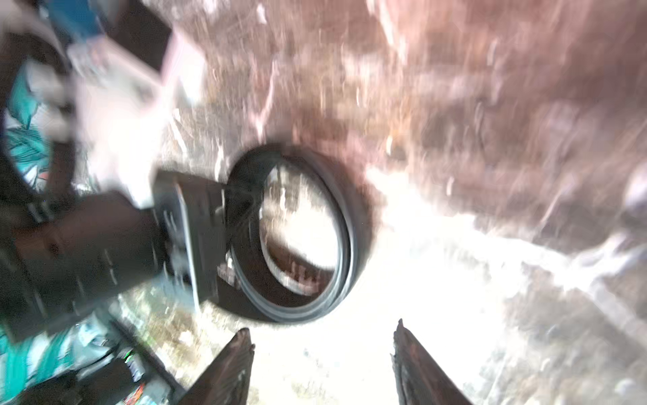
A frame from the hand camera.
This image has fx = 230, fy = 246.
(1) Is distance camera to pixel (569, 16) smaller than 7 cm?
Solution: No
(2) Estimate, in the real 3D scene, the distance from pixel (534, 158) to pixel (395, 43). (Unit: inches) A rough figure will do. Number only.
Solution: 4
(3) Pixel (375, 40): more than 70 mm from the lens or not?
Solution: Yes
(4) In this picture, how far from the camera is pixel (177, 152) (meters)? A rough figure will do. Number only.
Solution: 0.27
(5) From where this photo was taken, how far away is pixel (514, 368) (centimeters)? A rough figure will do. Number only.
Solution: 14
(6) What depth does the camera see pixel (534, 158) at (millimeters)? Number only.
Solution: 126
